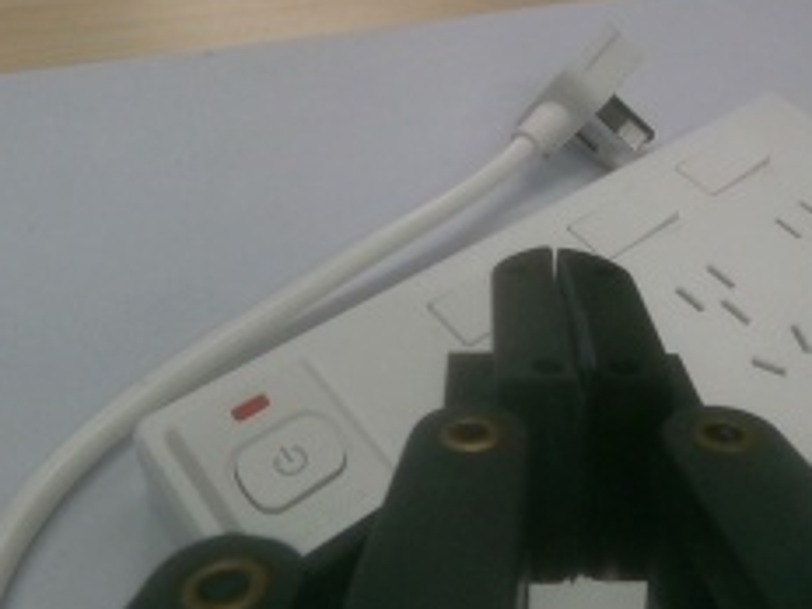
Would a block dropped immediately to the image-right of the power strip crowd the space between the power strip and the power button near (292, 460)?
no
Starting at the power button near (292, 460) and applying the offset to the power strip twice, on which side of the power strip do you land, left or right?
right
